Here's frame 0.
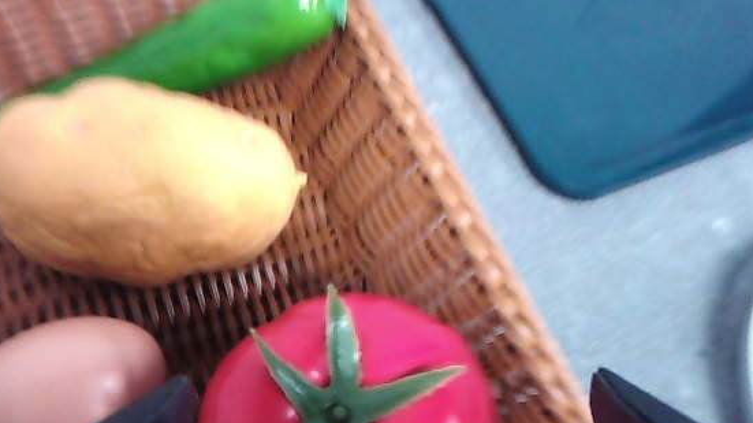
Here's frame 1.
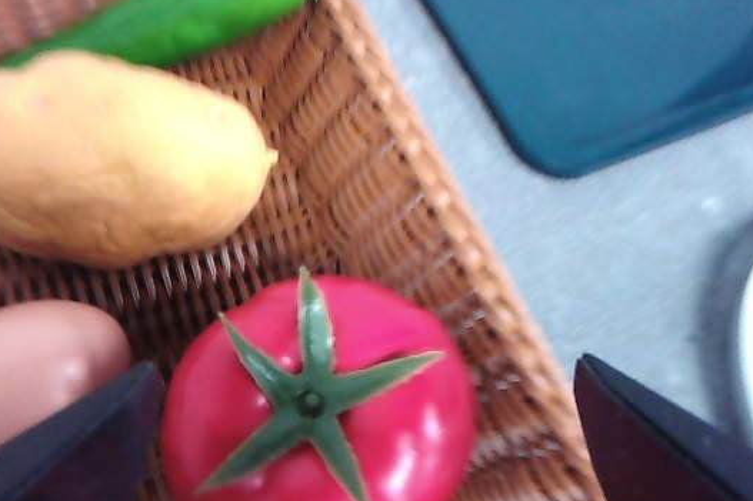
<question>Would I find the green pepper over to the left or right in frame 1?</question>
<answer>Left</answer>
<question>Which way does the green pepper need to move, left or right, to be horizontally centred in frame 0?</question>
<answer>Right</answer>
